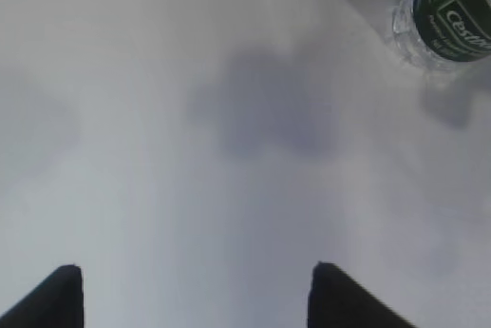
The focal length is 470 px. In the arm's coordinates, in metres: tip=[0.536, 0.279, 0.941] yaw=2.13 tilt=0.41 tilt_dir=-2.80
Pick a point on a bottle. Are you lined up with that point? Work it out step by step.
Bottle: pixel (441, 24)
Going straight down, the gripper lands at: (167, 234)
Error right in the picture ≈ 0.142 m
Error up in the picture ≈ 0.116 m
Picture right, in the arm's axes = (cos(yaw), sin(yaw)) = (cos(2.13), sin(2.13)) = (-0.531, 0.848)
Picture up, in the arm's axes = (-sin(yaw), cos(yaw)) = (-0.848, -0.531)
Move = error right * picture right + error up * picture up = 0.142 * (-0.531, 0.848) + 0.116 * (-0.848, -0.531) = (-0.174, 0.059) m
Target = tip + move = (0.536, 0.279) + (-0.174, 0.059) = (0.362, 0.338) m
Distance to move = sqrt((-0.174)^2 + 0.059^2) = 0.184 m
Lined up (within 0.02 m)? 0.184 >= 0.02, so no
